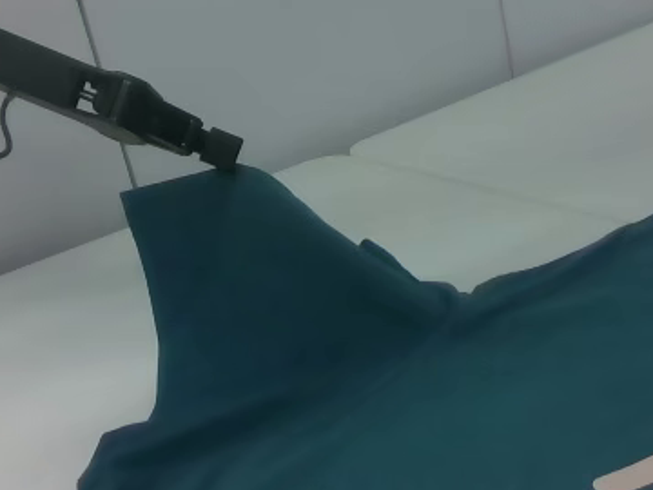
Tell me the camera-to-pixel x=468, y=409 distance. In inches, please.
Its depth is about 19 inches.

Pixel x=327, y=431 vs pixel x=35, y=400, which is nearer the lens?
I'd say pixel x=327, y=431.

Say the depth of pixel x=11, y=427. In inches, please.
Depth: 23 inches.

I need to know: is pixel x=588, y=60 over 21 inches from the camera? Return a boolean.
True

